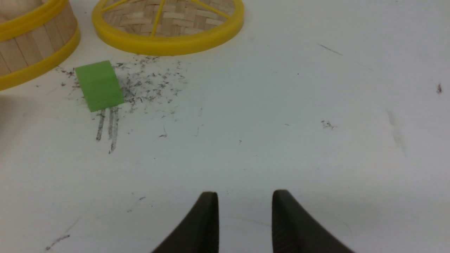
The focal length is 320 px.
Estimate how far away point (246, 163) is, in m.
0.28
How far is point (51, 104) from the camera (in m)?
0.34
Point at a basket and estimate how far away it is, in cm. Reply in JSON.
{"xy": [39, 35], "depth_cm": 35.7}
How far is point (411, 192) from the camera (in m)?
0.26
